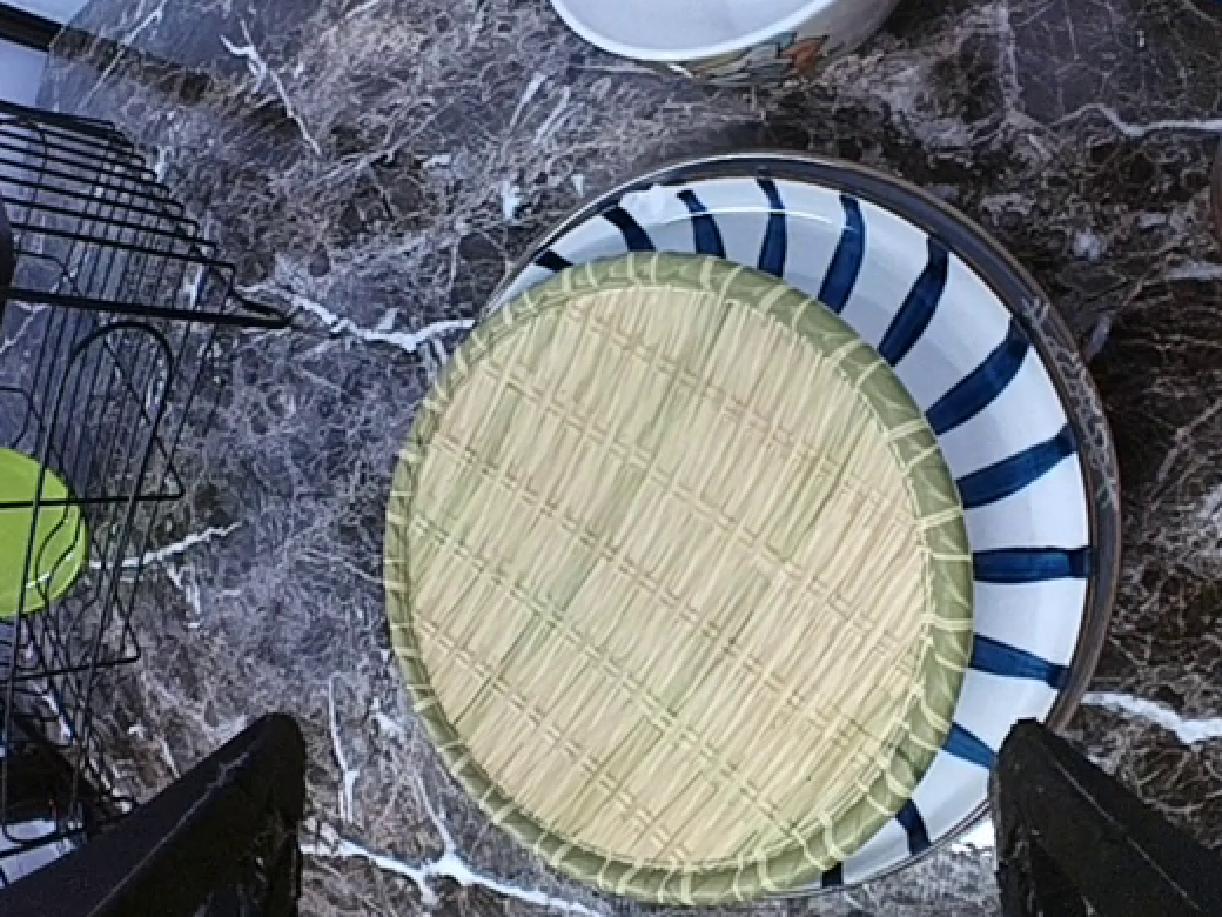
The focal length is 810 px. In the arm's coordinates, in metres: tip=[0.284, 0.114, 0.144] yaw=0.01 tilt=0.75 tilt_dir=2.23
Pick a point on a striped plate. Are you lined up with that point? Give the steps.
Striped plate: pixel (912, 273)
Going straight down, the gripper lands at: (856, 633)
Gap right in the picture: about 0.013 m
Gap up in the picture: about 0.087 m
Picture right, in the arm's axes = (cos(yaw), sin(yaw)) = (cos(0.01), sin(0.01)) = (1.000, 0.010)
Picture up, in the arm's axes = (-sin(yaw), cos(yaw)) = (-0.010, 1.000)
Move = gap right * picture right + gap up * picture up = 0.013 * (1.000, 0.010) + 0.087 * (-0.010, 1.000) = (0.012, 0.087) m
Target = tip + move = (0.284, 0.114) + (0.012, 0.087) = (0.296, 0.201) m
Distance to move = sqrt(0.012^2 + 0.087^2) = 0.088 m
Lined up (within 0.02 m)? 0.088 >= 0.02, so no
